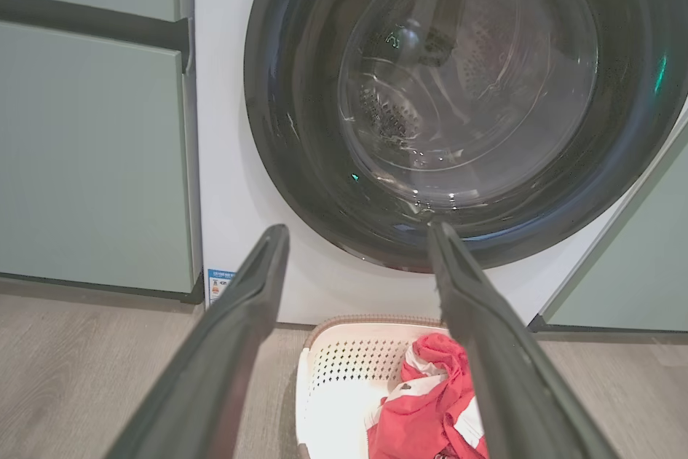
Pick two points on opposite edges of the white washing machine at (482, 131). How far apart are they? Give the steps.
True span ≈ 55.8 cm
Opposite edges: (198, 131), (669, 131)
Apparent span = 669 - 198 = 471 px
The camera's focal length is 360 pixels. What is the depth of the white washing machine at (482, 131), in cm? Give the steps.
Distance from the camera = focal length * true span / apparent span = 360 * 55.8 / 471 = 42.6 cm
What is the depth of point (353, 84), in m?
0.428
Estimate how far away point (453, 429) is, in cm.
45.6
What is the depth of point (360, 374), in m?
0.603
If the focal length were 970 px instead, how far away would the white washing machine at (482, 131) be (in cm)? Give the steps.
Distance from the camera = focal length * true span / apparent span = 970 * 55.8 / 471 = 114.9 cm
